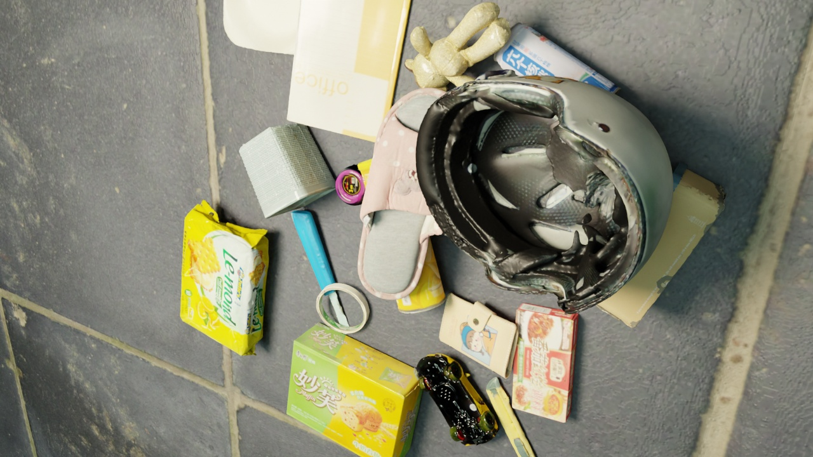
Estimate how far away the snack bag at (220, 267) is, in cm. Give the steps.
Opposite edges: (204, 200), (251, 354)
True size ≈ 27.6 cm
Apparent size = sqrt((251 - 204)^2 + (354 - 200)^2) = 161 px
Focal length ≈ 580 px
Depth = focal length * true size / apparent size = 580 * 27.6 / 161 = 99.4 cm
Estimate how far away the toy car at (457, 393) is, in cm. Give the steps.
Opposite edges: (430, 354), (483, 443)
True size ≈ 15.1 cm
Apparent size = sqrt((483 - 430)^2 + (443 - 354)^2) = 104 px
Depth = focal length * true size / apparent size = 580 * 15.1 / 104 = 84.2 cm
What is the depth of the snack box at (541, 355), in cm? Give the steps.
Opposite edges: (547, 307), (538, 415)
True size ≈ 14.5 cm
Apparent size = sqrt((547 - 538)^2 + (415 - 307)^2) = 108 px
Depth = focal length * true size / apparent size = 580 * 14.5 / 108 = 77.9 cm
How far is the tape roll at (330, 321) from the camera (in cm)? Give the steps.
Opposite edges: (315, 309), (370, 309)
True size ≈ 8.5 cm
Apparent size = 370 - 315 = 55 px
Depth = focal length * true size / apparent size = 580 * 8.5 / 55 = 89.6 cm
